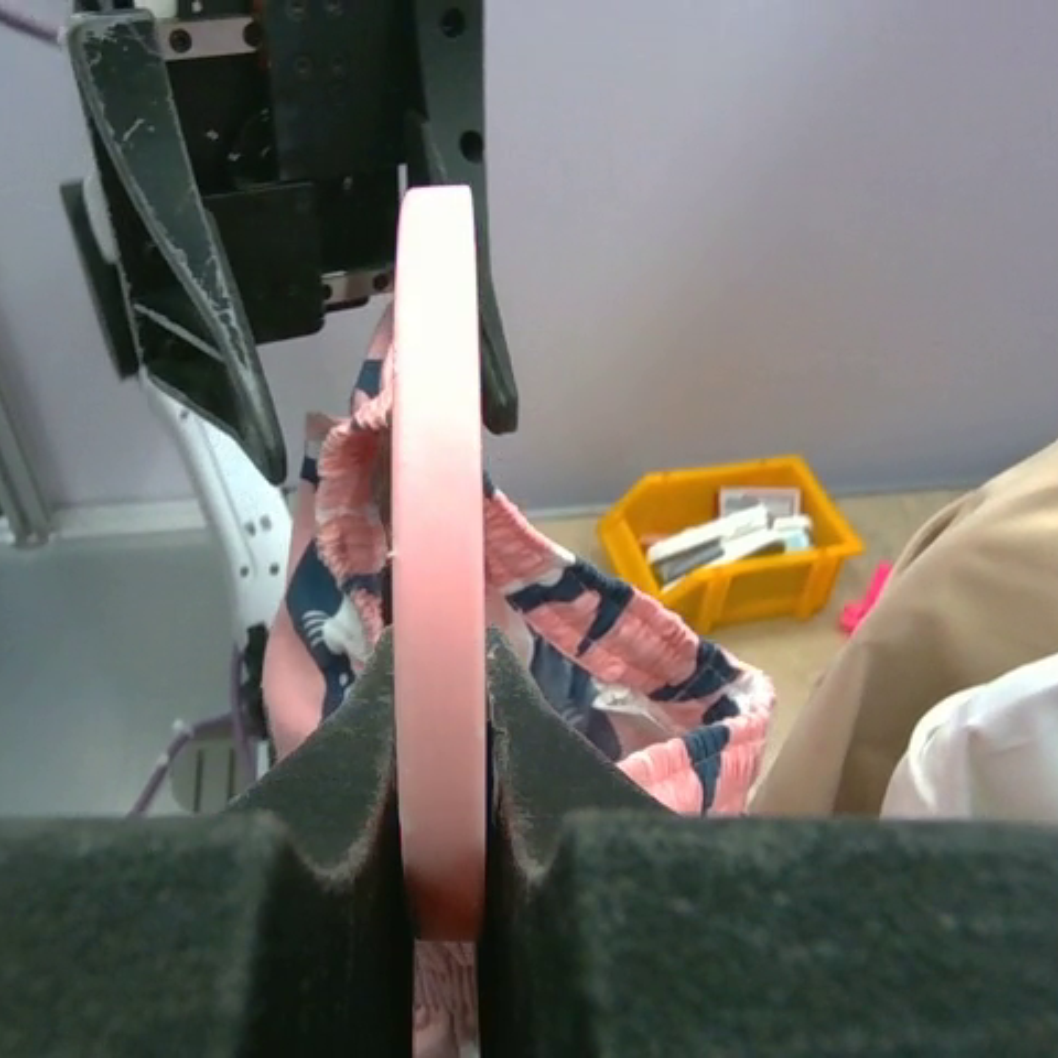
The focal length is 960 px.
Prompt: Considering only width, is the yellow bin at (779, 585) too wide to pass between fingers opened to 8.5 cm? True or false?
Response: True.

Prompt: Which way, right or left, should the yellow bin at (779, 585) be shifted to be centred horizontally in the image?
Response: Left.

